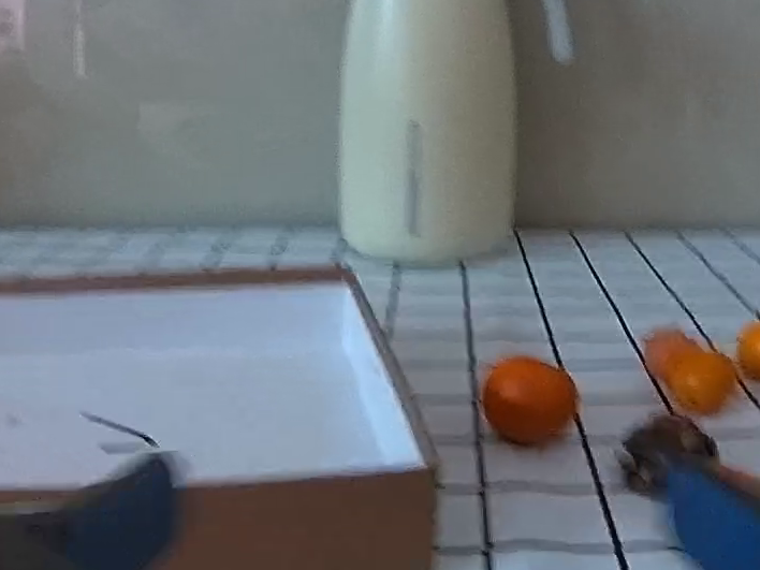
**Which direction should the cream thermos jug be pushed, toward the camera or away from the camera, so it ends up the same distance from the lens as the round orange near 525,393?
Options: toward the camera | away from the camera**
toward the camera

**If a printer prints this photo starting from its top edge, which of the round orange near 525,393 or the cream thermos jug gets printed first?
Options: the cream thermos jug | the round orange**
the cream thermos jug

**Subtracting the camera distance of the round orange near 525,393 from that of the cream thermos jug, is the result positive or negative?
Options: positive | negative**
positive

